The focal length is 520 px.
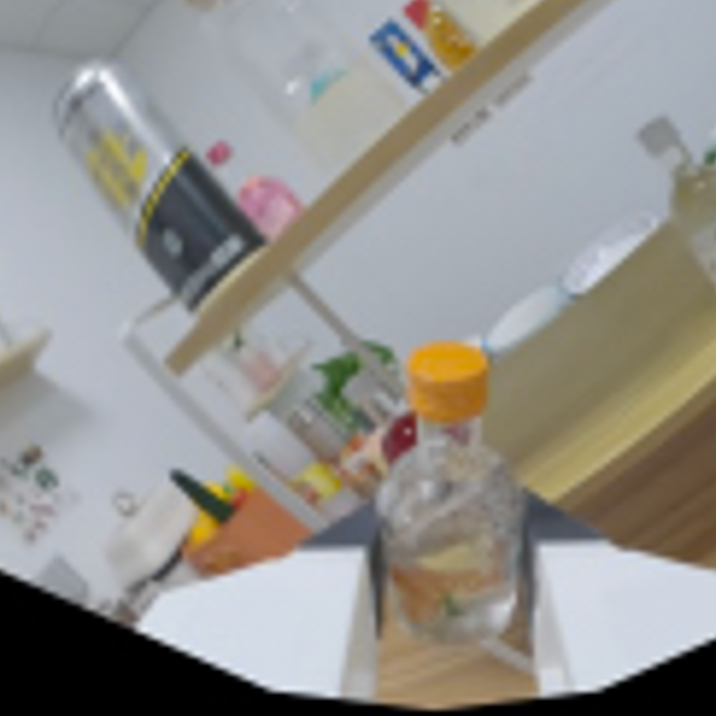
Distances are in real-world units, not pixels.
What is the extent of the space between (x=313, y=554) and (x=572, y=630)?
5.7 cm

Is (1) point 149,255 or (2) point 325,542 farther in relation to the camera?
(1) point 149,255

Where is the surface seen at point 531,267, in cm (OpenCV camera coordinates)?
(69.9, -35.6, 197.4)

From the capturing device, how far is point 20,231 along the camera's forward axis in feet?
3.734

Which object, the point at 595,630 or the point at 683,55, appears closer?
the point at 595,630

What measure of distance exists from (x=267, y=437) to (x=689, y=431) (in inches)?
22.89

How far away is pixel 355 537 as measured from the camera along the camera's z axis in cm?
11.7

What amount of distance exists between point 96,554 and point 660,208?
7.212ft

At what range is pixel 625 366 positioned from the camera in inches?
9.99

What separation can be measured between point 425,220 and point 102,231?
123.0 cm

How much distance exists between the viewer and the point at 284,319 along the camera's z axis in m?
2.046

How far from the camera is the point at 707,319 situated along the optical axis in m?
0.217

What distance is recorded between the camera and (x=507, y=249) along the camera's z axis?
196.7 centimetres

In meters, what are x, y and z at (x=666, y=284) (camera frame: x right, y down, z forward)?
(0.189, -0.038, 0.274)

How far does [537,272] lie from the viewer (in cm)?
197.9

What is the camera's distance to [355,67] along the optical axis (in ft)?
0.618

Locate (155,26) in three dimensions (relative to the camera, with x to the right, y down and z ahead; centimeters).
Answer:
(-102.8, -146.8, 190.4)

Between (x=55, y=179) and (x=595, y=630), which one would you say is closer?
(x=595, y=630)

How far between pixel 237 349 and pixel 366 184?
1389 mm

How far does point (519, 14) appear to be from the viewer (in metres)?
0.159

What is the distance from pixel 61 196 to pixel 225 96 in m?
0.959

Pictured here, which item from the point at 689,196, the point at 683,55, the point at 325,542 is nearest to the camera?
the point at 325,542

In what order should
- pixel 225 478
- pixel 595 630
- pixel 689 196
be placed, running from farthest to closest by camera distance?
pixel 225 478, pixel 689 196, pixel 595 630
